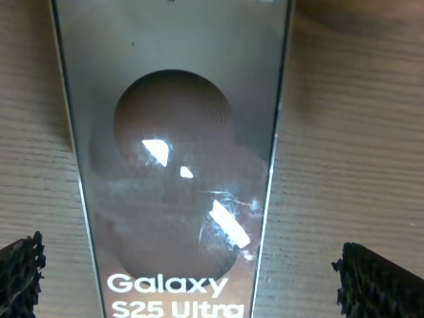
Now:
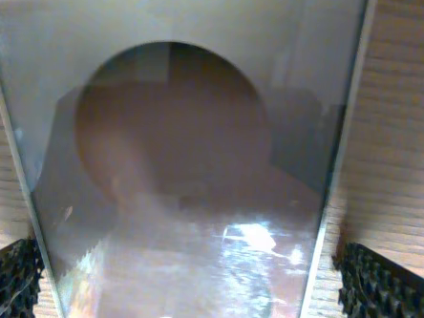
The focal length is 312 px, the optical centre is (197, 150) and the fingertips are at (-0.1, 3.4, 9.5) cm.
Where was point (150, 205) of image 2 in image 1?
[158, 171]
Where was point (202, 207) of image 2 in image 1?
[193, 172]
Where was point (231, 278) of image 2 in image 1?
[212, 221]
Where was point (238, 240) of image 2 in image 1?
[216, 193]
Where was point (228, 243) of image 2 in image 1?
[210, 195]
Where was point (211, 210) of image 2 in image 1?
[198, 174]
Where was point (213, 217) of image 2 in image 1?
[199, 179]
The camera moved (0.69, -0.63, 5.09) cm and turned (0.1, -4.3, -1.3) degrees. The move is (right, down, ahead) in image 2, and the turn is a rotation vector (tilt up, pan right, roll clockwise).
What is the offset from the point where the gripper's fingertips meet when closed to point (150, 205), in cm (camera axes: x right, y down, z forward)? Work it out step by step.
In image 1: (158, 171)
Lens distortion: small
Without the rotation = (158, 171) rotated by (-0.1, 4.3, 1.3) degrees = (181, 171)
Parallax in y = 171 - 205 = -34 px
Pixels from centre = 171 - 150 = 21 px
Depth = (focal length * move down - pixels from centre * move ahead) / parallax = (312 * (-0.63) - 21 * 5.09) / (-34) = (-196.56 - 106.89) / (-34) = -303.45 / (-34) = 8.9 cm
Right of the camera = (x - centre x) * depth / focal length = (150 - 197) * 8.9 / 312 = -1.3 cm
Down from the camera = (y - centre y) * depth / focal length = (205 - 150) * 8.9 / 312 = 1.6 cm
From the fingertips = (right, down, depth) - fingertips = (-1.3, 1.6, 8.9) - (-0.1, 3.4, 9.5) = (-1.2, -1.8, -0.6) cm
Between the fingers? no
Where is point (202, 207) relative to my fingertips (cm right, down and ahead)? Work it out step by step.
In image 1: (193, 172)
Lens distortion: small
Without the rotation = (193, 172) rotated by (-0.1, 4.3, 1.3) degrees = (216, 173)
Parallax in y = 173 - 207 = -34 px
Pixels from centre = 173 - 150 = 23 px
Depth = (focal length * move down - pixels from centre * move ahead) / parallax = (312 * (-0.63) - 23 * 5.09) / (-34) = (-196.56 - 117.07) / (-34) = -313.63 / (-34) = 9.2 cm
Right of the camera = (x - centre x) * depth / focal length = (202 - 197) * 9.2 / 312 = 0.1 cm
Down from the camera = (y - centre y) * depth / focal length = (207 - 150) * 9.2 / 312 = 1.7 cm
From the fingertips = (right, down, depth) - fingertips = (0.1, 1.7, 9.2) - (-0.1, 3.4, 9.5) = (0.2, -1.7, -0.3) cm
Between the fingers? maybe
